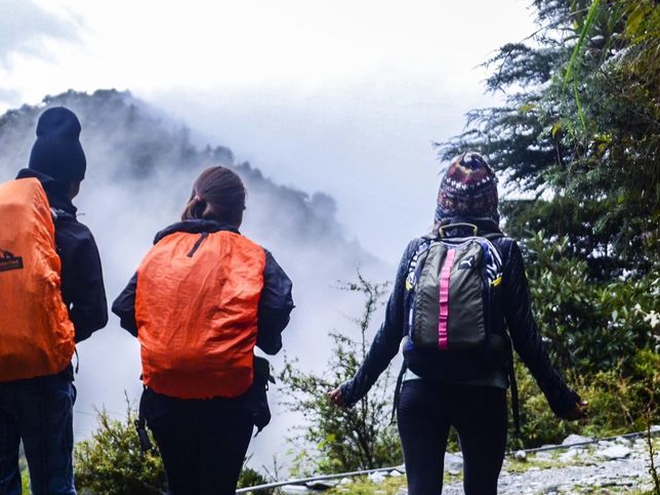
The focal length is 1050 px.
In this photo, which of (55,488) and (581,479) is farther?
(581,479)

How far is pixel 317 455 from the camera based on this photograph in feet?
45.4

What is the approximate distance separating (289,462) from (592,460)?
383 centimetres

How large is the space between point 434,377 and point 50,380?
181 centimetres

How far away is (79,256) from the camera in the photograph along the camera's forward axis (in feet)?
16.7

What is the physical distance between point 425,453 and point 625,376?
10.6 metres

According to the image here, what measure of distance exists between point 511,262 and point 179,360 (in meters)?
1.60

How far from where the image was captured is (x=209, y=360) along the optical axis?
15.7 ft

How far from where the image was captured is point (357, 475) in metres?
12.2

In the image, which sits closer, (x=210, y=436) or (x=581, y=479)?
(x=210, y=436)

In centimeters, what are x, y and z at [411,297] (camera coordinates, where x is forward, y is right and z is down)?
(492, 37, 23)

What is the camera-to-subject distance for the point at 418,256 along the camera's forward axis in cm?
500

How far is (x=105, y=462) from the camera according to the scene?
10.5 m

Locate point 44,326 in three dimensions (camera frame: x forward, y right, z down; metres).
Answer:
(4.79, -1.32, 0.37)

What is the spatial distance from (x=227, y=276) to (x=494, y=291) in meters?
1.23

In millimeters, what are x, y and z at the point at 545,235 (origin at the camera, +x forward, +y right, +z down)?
(24241, 4845, -268)

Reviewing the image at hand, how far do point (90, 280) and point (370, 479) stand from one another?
7.73m

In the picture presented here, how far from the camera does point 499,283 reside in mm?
4882

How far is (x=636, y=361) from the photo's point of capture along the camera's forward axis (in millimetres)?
13834

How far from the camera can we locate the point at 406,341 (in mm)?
4849

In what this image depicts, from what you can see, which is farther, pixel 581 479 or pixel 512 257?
pixel 581 479
